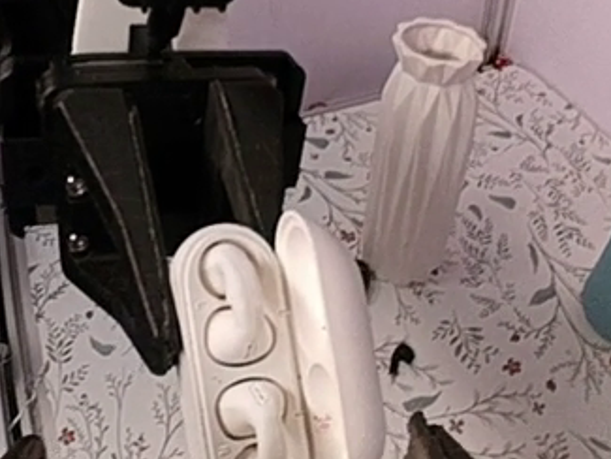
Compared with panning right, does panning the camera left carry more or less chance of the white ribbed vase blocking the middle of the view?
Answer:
Less
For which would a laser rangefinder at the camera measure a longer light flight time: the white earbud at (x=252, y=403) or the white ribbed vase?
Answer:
The white ribbed vase
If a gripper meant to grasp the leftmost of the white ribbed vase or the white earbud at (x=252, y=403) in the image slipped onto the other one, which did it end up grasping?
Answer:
The white ribbed vase
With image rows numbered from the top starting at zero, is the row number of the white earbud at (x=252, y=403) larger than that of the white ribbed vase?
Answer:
Yes
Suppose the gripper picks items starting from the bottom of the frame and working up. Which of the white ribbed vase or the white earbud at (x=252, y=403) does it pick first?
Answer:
The white earbud
